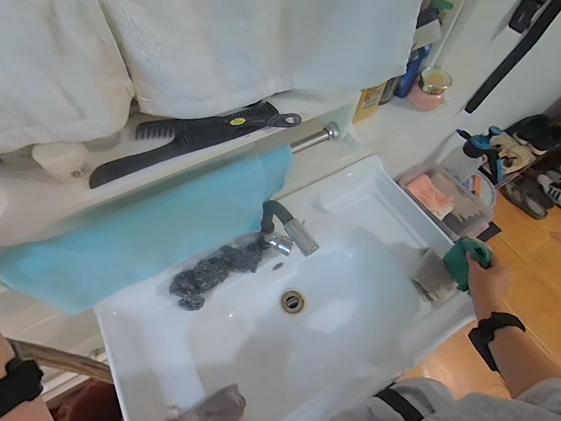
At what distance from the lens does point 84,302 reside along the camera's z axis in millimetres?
395

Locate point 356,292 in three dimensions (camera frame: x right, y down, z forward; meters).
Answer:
(0.202, 0.218, 0.720)

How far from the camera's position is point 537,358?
1.281ft

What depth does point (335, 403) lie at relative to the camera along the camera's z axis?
527 mm

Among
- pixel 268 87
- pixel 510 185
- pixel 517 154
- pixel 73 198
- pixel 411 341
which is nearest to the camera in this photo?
pixel 268 87

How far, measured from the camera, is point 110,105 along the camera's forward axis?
24.9cm

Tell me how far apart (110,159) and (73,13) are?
13.5cm

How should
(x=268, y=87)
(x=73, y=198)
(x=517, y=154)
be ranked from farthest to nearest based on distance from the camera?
(x=517, y=154) → (x=73, y=198) → (x=268, y=87)

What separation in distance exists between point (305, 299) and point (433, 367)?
808 mm

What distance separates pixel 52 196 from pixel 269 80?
0.318 m

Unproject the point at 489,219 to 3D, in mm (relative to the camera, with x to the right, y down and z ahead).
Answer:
(804, 36, 1046)

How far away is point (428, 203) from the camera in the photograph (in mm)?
1050

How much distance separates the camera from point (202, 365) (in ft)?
1.905

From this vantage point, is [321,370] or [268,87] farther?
[321,370]

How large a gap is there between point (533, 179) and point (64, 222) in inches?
79.29

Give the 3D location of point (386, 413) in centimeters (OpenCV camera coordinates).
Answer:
(15.2, 29.2, 39.2)

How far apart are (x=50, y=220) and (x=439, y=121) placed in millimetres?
1165

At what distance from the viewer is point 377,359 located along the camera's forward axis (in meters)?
0.555

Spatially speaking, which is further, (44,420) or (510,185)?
(510,185)

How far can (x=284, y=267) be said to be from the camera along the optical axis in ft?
2.545

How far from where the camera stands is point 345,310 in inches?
28.41

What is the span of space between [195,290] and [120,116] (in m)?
0.440

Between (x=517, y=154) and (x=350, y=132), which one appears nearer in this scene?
(x=350, y=132)
